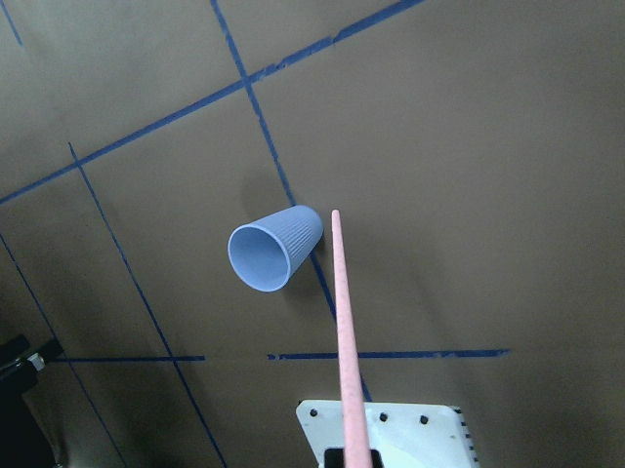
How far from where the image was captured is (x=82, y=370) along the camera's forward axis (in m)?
1.08

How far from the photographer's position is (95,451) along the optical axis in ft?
4.04

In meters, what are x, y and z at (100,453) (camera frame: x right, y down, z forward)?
(-0.579, 0.601, 1.219)

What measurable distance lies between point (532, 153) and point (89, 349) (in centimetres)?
99.0

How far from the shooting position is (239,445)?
34.05 inches

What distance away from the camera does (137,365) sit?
3.089 feet

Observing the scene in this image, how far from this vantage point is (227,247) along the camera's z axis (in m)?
0.68

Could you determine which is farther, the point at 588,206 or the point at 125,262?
the point at 125,262

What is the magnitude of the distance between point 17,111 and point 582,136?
0.89 m

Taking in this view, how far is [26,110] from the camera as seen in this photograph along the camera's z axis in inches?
31.36

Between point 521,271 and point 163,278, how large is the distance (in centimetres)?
57.3

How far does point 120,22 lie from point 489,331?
0.62 metres

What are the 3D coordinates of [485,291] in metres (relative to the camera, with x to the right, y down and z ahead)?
(0.192, 0.065, 0.504)

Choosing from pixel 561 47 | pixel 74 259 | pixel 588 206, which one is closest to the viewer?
pixel 561 47

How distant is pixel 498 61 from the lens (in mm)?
414

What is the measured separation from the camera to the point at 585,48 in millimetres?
378

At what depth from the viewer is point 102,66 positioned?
0.66 metres

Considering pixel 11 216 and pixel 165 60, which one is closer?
pixel 165 60

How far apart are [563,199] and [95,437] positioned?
4.131ft

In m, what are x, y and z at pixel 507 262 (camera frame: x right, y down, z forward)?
(0.206, 0.032, 0.480)

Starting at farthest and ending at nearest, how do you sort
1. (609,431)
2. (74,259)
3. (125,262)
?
(74,259) → (125,262) → (609,431)

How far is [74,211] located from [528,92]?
77.8cm

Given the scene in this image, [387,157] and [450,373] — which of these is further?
[450,373]
